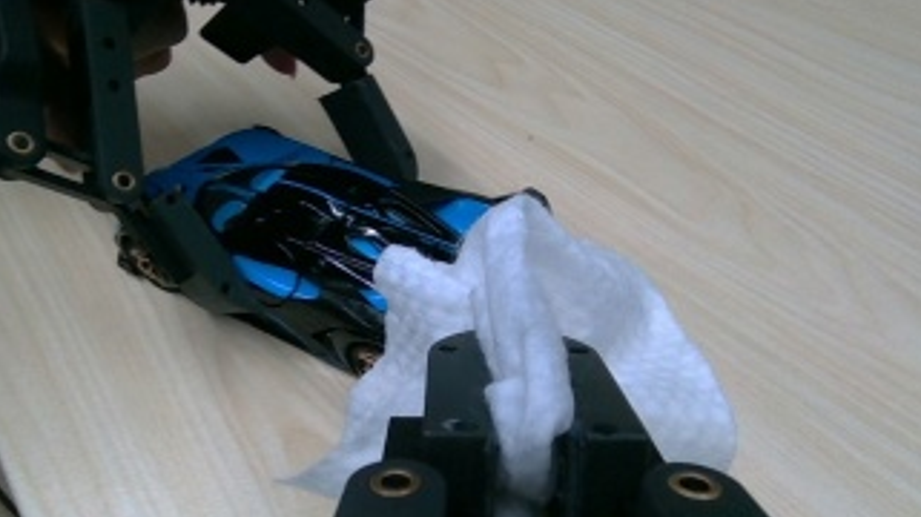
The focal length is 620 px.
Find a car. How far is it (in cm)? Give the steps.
Pixel: (302, 213)
Edge pixels: (277, 334), (332, 155)
Size in pixels = √((332 - 277)² + (334 - 155)²) = 187 px
Real size ≈ 6.1 cm
Distance from the camera = focal length × real size / size in pixels = 620 × 6.1 / 187 = 20.2 cm
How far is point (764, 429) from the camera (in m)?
0.176
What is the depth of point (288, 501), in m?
0.165
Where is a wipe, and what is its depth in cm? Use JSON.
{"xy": [535, 285], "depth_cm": 9.6}
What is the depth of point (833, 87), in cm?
28.3
